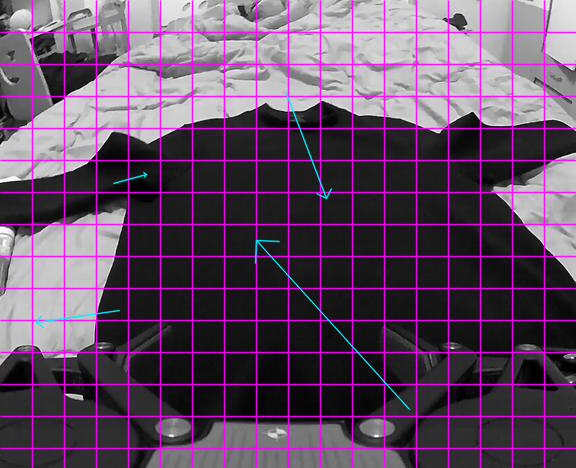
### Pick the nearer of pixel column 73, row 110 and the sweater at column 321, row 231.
The sweater at column 321, row 231.

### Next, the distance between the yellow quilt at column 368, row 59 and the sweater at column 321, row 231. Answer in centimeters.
66.5 cm.

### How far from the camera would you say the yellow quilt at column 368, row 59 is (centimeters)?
82.1 cm.

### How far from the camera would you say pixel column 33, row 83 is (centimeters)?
95.9 cm.

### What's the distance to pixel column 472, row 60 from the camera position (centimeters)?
75.0 cm.

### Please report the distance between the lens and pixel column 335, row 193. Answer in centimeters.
43.5 cm.

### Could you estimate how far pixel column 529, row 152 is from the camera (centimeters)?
50.5 cm.

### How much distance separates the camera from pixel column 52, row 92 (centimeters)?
103.1 cm.

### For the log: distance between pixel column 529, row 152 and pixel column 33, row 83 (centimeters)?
151.4 cm.

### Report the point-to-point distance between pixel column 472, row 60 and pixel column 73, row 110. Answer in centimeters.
101.9 cm.

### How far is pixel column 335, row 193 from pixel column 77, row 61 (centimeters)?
132.3 cm.

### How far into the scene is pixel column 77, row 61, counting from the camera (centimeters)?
111.3 cm.

